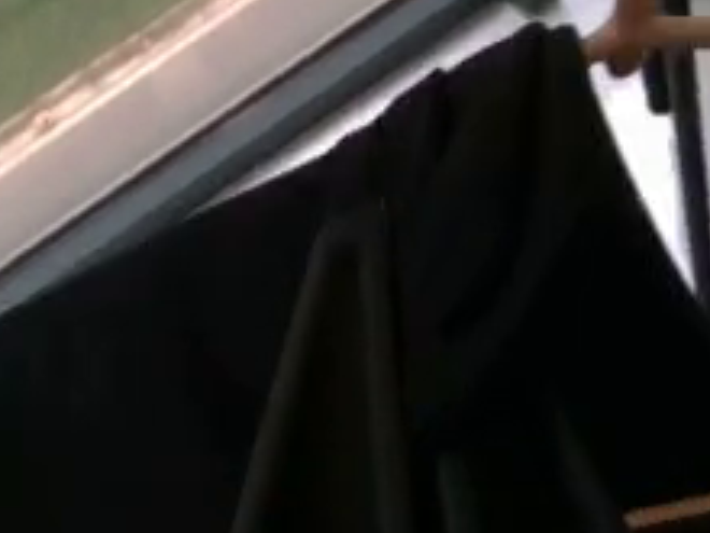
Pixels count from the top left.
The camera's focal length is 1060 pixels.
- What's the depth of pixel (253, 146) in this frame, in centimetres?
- 163.4 centimetres.
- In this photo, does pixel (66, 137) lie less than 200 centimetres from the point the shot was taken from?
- Yes.
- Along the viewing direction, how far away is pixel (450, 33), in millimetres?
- 1696 millimetres.
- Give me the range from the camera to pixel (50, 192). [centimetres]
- 158.7 centimetres.
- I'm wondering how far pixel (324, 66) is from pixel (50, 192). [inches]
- 18.5 inches.
